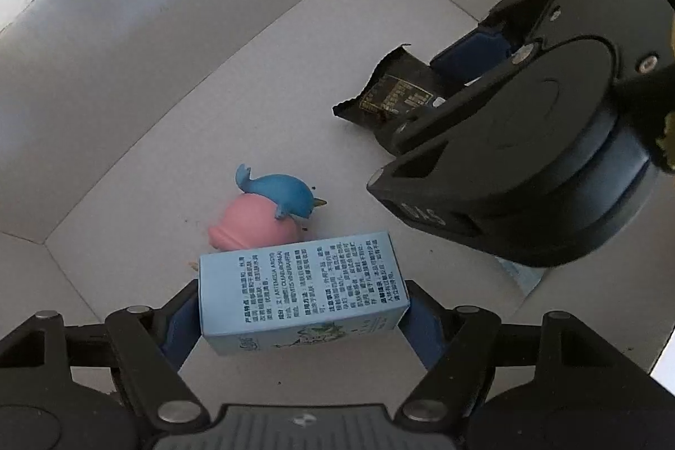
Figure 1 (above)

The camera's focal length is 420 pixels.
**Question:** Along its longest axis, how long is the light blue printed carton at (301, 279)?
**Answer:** ~6.2 cm

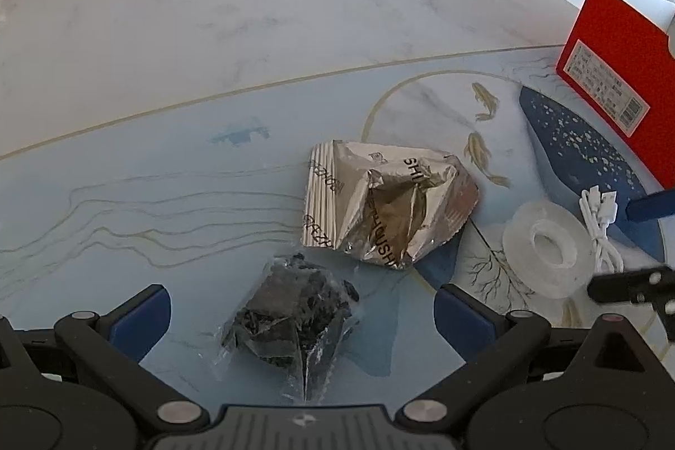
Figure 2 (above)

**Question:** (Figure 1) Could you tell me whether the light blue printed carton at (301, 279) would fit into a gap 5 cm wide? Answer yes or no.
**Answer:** yes

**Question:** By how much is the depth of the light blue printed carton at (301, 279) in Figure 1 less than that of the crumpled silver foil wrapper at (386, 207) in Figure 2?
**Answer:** 6.1 cm

